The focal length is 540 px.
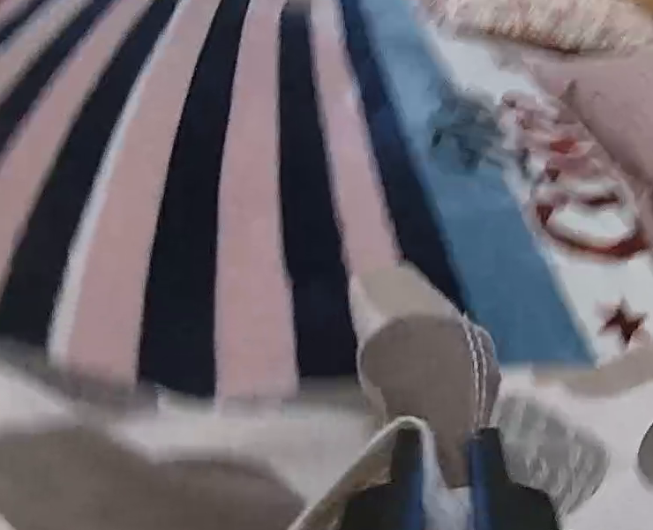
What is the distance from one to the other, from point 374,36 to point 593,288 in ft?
1.173

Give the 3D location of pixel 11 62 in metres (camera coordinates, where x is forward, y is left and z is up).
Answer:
(0.366, 0.265, 0.164)

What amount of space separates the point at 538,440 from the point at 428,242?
0.145 m

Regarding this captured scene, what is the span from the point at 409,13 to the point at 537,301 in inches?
18.38

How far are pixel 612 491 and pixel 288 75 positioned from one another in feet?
1.232

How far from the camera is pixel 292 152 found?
0.346 m

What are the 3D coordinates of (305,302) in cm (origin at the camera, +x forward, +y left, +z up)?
(25.7, 1.0, -1.7)

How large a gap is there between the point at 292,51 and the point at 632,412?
0.400 m

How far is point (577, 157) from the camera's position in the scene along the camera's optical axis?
0.426 meters

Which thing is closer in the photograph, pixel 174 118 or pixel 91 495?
pixel 91 495

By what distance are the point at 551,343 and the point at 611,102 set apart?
29.4cm

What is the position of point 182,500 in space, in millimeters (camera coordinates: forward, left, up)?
(152, 47, -70)

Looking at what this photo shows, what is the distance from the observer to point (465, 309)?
0.275m

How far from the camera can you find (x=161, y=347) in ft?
0.724

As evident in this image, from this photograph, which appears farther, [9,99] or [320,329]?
[9,99]

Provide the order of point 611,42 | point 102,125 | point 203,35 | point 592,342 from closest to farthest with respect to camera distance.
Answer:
1. point 592,342
2. point 102,125
3. point 203,35
4. point 611,42

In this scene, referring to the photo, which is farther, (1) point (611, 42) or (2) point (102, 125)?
(1) point (611, 42)

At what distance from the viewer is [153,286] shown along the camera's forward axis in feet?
0.802

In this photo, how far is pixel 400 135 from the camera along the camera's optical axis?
0.390 metres

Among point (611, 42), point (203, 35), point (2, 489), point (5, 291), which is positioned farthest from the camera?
point (611, 42)

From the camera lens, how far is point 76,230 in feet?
0.849

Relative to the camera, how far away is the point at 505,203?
0.352 m

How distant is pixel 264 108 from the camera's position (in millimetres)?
378
